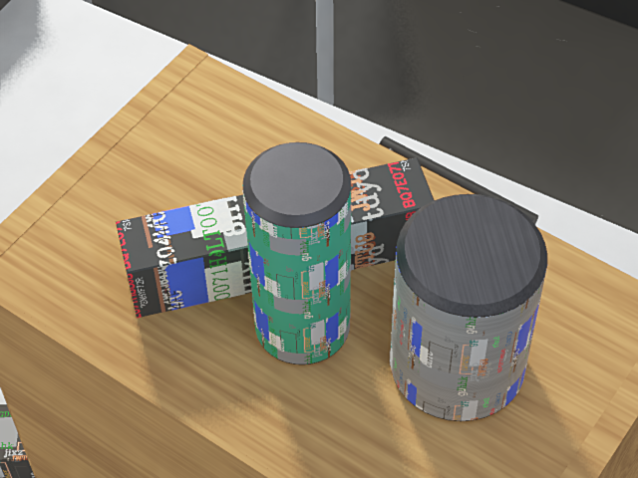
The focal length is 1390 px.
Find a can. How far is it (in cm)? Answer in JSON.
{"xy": [299, 250], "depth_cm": 67.4}
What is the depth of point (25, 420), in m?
0.922
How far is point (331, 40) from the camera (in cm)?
227.9
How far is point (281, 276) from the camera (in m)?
0.694
